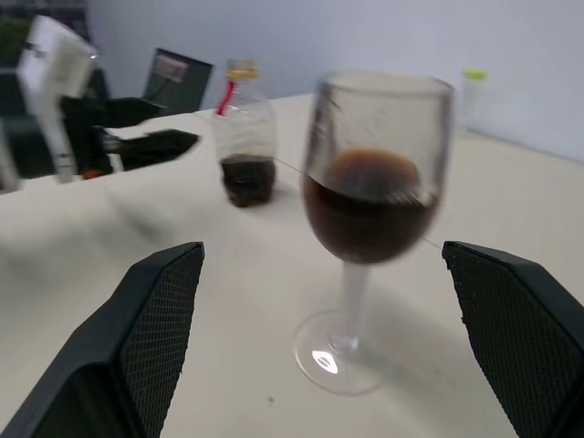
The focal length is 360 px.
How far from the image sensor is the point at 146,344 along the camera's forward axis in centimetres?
6.6

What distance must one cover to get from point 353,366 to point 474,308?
0.170 metres

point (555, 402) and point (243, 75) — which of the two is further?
point (243, 75)

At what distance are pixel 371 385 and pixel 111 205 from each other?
1.062 feet

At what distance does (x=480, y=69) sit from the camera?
0.621 meters

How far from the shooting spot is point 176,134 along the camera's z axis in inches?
12.88

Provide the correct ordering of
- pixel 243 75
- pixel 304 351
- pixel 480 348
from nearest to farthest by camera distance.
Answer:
pixel 480 348
pixel 304 351
pixel 243 75

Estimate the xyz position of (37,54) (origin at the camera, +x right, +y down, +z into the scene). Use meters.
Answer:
(-0.167, -0.112, 0.241)

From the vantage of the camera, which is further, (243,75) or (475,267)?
(243,75)

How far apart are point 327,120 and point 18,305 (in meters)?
0.275

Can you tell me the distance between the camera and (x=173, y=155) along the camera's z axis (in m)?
0.332

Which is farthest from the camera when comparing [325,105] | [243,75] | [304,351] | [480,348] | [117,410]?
[243,75]

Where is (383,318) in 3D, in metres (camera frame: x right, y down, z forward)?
(0.074, 0.075, 0.275)

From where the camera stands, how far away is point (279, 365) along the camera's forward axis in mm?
239

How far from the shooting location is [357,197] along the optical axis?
0.160 meters

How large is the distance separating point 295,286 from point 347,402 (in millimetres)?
103

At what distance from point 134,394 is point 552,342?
73 mm

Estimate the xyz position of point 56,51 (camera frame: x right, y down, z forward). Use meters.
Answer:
(-0.153, -0.112, 0.237)

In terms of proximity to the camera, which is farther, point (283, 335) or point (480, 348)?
point (283, 335)

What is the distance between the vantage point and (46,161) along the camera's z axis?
26.6 cm

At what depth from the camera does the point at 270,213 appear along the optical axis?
402 mm

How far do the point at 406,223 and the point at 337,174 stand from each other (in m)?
0.038

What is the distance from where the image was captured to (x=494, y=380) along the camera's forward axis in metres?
0.079
